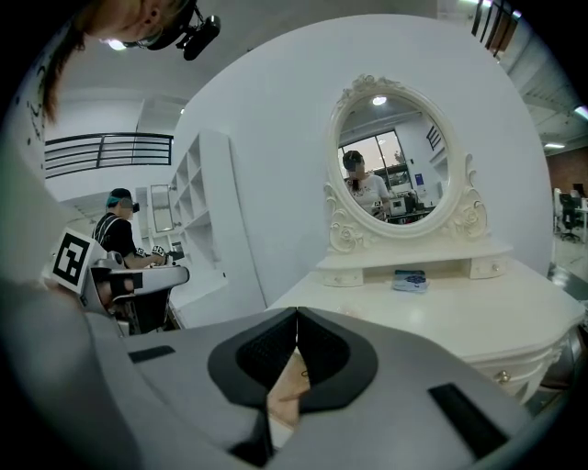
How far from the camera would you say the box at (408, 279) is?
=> 0.403 m
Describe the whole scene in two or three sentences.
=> A gripper with dark jaws points toward a cream-white dressing table with a carved oval mirror and a small blue packet on top. To the left, a person in a dark shirt with something on their head is busy at a table near white shelves, and part of another person's head shows at the top left. The room is a bright, open indoor space with white walls and a black railing on an upper level.
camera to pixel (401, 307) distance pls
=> 0.301 m
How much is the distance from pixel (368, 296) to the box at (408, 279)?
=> 0.165 m
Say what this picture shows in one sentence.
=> A wide-angle view from a gripper shows a white vanity table with an ornate oval mirror against a white wall, with people in the room around it.
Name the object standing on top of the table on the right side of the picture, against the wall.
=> It is an oval mirror in an ornate white frame.
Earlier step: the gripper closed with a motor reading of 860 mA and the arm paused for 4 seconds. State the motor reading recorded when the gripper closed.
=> 860 mA
